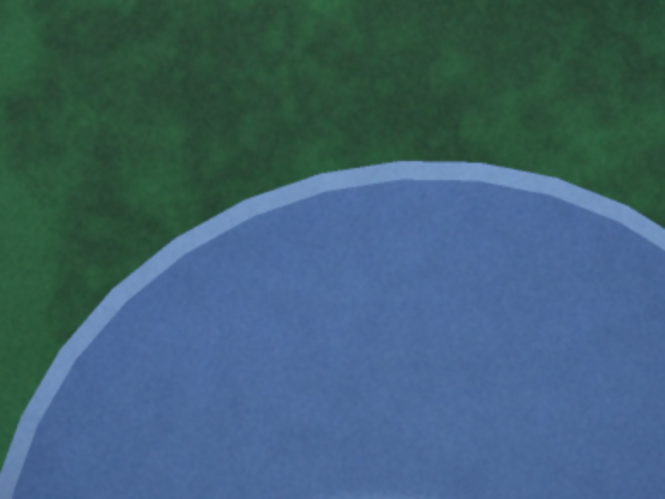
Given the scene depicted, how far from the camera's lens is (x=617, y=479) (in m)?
0.174

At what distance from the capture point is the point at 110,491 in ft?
0.528

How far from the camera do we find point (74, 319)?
176 mm

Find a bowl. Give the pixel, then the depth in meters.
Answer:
[417,417], 0.176 meters

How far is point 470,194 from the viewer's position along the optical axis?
140 mm

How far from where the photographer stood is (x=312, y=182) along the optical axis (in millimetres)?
127

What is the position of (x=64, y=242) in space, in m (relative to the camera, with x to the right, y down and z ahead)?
(-0.059, -0.002, 0.173)

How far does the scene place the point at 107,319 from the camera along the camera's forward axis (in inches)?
5.09

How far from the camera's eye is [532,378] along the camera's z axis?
0.574ft

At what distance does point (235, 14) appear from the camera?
0.167 metres
